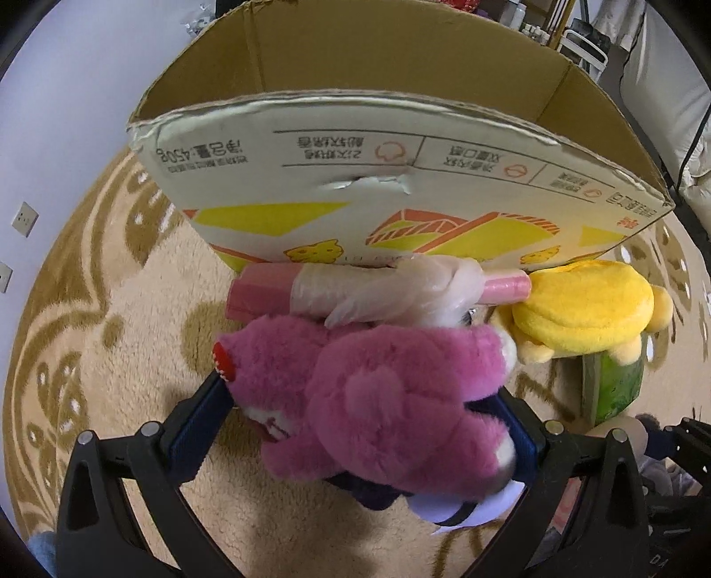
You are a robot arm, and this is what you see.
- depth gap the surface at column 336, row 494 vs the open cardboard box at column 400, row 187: 3cm
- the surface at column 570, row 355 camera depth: 10cm
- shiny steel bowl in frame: No
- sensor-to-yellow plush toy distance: 9cm
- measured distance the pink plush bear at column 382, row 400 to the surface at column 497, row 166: 8cm
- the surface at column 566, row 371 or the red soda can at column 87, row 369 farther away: Not in view
